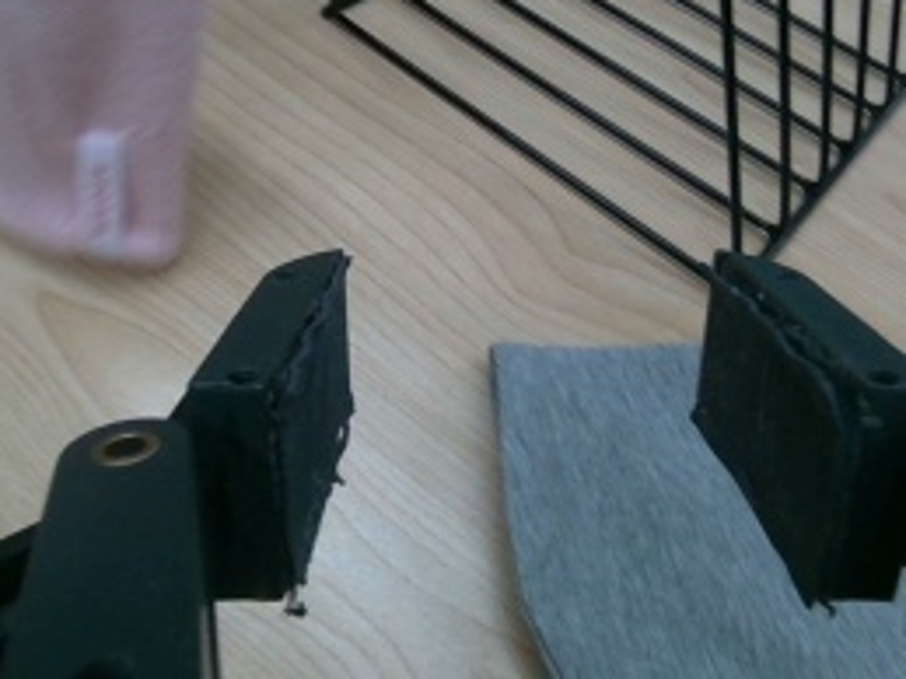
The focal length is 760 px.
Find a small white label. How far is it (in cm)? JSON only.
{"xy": [103, 166], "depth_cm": 21.0}
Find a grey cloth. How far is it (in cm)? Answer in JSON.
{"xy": [659, 593], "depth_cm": 17.8}
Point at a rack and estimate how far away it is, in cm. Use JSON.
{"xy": [694, 92], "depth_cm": 30.2}
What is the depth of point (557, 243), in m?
0.247
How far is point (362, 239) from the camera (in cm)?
23.8
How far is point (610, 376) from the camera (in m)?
0.210
